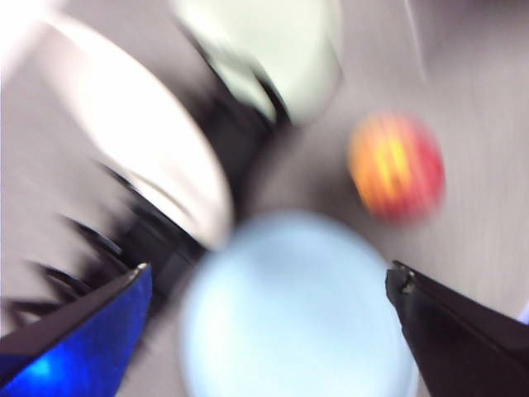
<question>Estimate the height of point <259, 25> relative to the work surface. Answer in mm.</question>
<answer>70</answer>
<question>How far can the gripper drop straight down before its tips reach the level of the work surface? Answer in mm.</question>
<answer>223</answer>
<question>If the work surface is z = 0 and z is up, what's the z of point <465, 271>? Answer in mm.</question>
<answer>0</answer>
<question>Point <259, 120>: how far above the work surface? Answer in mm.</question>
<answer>28</answer>
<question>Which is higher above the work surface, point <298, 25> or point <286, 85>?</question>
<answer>point <298, 25></answer>
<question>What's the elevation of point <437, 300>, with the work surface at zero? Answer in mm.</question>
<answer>254</answer>
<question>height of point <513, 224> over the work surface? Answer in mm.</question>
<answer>0</answer>
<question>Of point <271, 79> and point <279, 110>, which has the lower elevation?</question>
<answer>point <279, 110></answer>
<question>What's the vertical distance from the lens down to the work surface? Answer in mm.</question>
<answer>348</answer>
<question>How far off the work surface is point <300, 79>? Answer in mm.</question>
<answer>45</answer>
